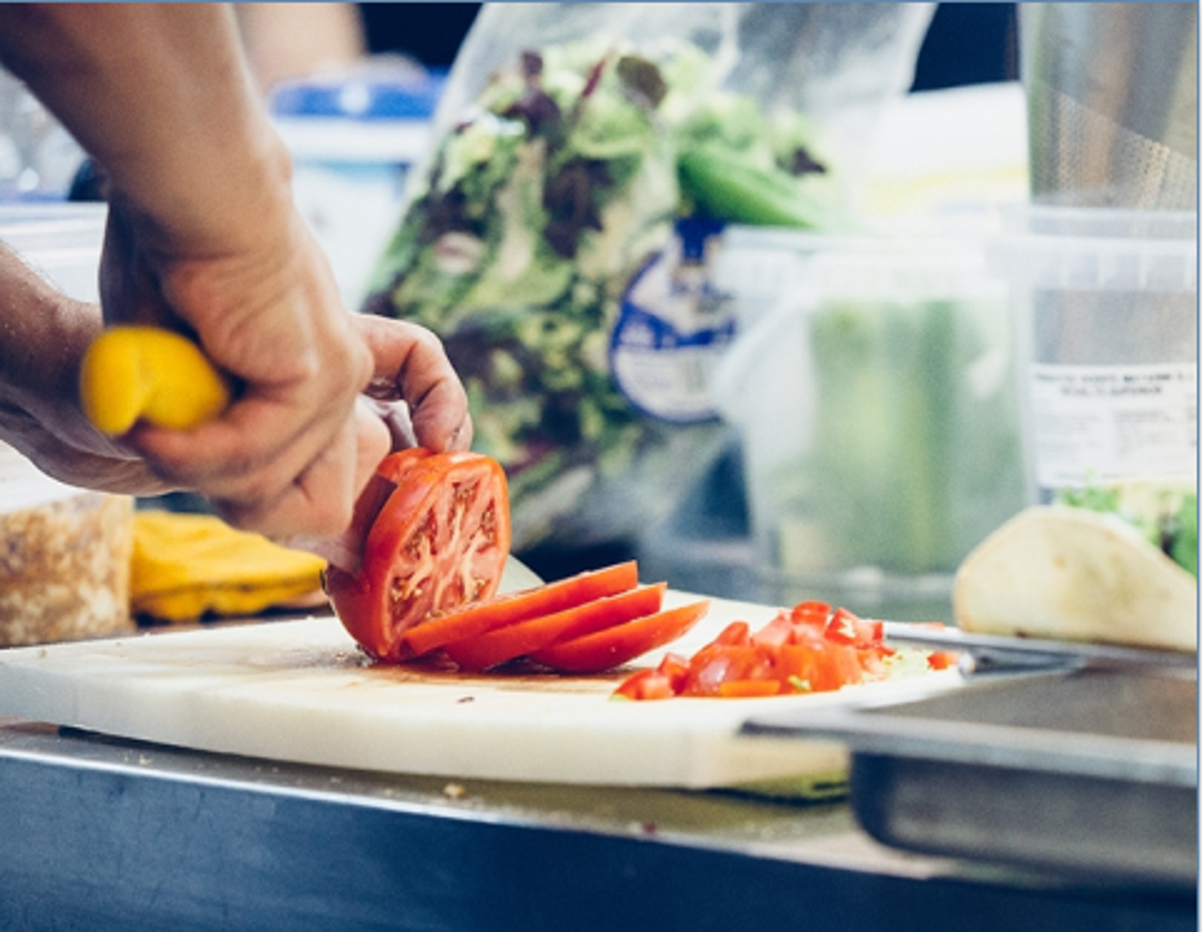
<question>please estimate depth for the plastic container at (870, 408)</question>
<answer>About 1315 millimeters</answer>
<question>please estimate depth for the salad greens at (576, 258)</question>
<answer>About 1371 millimeters</answer>
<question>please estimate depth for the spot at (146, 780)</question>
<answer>About 873 millimeters</answer>
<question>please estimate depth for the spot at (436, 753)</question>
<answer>About 856 millimeters</answer>
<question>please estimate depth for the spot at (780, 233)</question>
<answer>About 1370 millimeters</answer>
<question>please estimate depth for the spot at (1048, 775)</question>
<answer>About 716 millimeters</answer>
